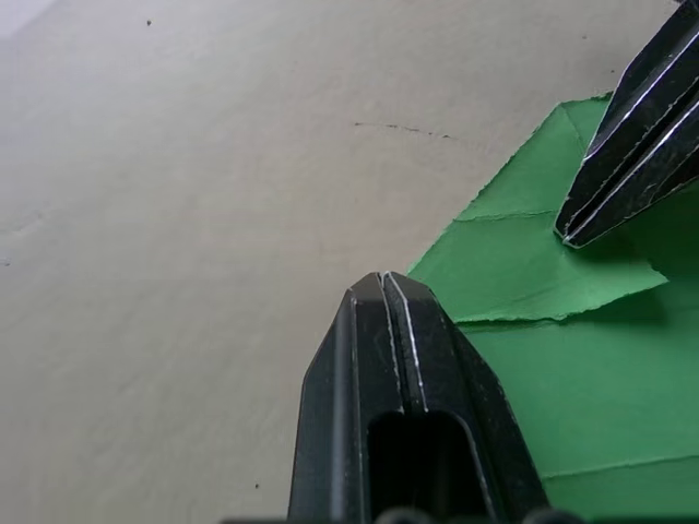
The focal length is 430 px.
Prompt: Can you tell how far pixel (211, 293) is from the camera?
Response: The depth is 11.0cm.

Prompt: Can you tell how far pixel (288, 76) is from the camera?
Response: The depth is 15.2cm.

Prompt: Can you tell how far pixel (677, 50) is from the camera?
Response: The depth is 9.2cm.

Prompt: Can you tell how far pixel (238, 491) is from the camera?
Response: The depth is 8.6cm.

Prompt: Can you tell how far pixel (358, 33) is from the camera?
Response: The depth is 16.3cm.

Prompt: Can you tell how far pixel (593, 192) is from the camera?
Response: The depth is 10.1cm.

